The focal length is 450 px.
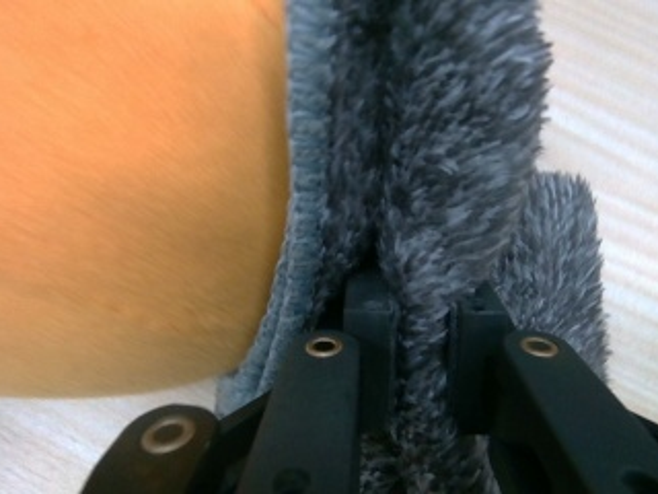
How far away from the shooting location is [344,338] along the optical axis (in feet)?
0.24

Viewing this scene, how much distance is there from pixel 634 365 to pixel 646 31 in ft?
0.50

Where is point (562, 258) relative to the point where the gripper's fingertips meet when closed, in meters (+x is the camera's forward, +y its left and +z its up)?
(0.025, -0.056, 0.003)

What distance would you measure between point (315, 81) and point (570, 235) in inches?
4.29

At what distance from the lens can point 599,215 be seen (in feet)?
0.51

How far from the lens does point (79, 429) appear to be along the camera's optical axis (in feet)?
0.42

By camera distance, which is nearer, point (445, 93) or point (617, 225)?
point (445, 93)

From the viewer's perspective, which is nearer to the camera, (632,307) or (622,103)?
(632,307)

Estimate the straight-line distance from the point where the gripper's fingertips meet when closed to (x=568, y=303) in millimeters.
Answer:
59

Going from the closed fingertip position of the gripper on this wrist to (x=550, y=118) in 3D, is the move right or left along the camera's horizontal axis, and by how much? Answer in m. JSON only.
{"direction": "right", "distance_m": 0.069}

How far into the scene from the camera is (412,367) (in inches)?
3.19

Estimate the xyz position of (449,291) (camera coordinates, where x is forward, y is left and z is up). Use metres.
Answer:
(0.079, -0.022, -0.008)

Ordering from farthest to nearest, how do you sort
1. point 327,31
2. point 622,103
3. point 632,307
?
point 622,103 > point 632,307 > point 327,31

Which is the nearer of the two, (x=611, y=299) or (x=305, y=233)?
(x=305, y=233)

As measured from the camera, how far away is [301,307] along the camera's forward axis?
0.284 ft

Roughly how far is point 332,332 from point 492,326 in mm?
27

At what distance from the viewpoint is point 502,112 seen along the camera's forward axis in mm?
71

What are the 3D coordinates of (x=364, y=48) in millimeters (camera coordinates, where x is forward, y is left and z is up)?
(73, -6, 32)

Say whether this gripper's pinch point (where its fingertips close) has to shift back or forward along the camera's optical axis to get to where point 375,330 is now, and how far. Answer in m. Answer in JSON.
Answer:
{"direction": "back", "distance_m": 0.035}

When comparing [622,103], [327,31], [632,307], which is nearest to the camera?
[327,31]

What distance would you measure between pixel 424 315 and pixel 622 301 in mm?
107

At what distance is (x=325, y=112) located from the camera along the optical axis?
0.245 ft

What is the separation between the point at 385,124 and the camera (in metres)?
0.08

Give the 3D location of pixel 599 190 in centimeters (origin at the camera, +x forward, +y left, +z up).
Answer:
(15.9, -10.2, 2.1)

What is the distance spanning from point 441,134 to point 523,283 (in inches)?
2.85

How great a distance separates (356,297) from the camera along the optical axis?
0.08 m

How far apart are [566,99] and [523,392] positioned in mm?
155
